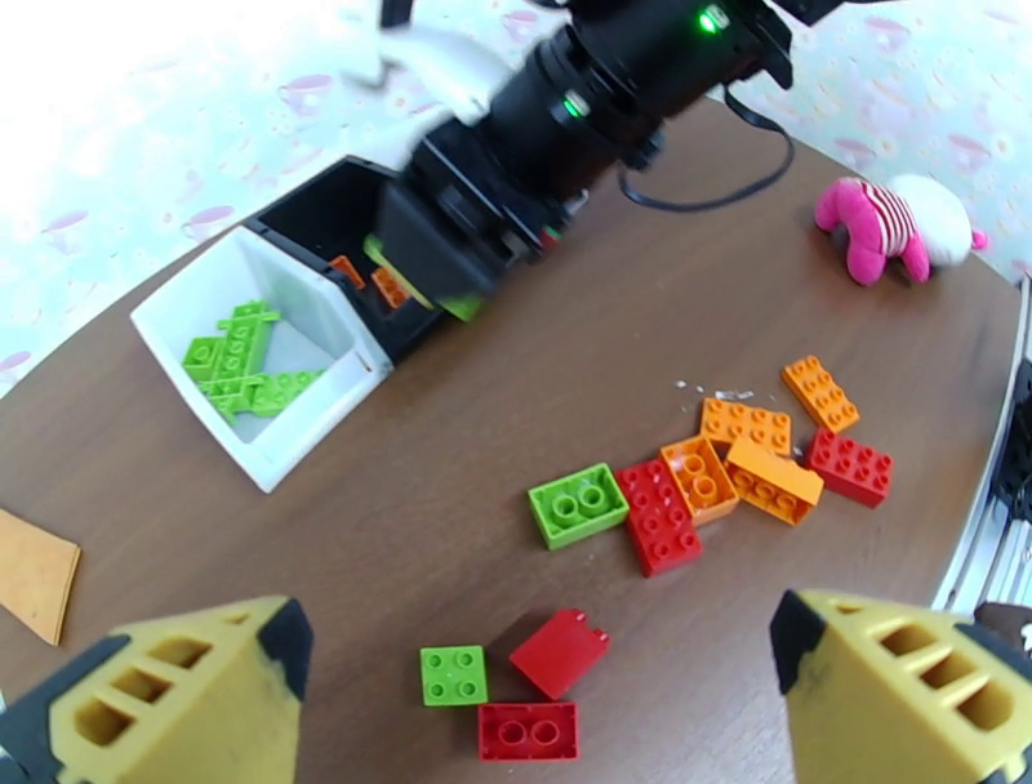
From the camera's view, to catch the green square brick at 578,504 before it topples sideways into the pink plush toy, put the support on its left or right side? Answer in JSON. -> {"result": "right"}
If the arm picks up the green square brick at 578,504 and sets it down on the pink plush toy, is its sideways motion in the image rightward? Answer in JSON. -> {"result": "yes"}
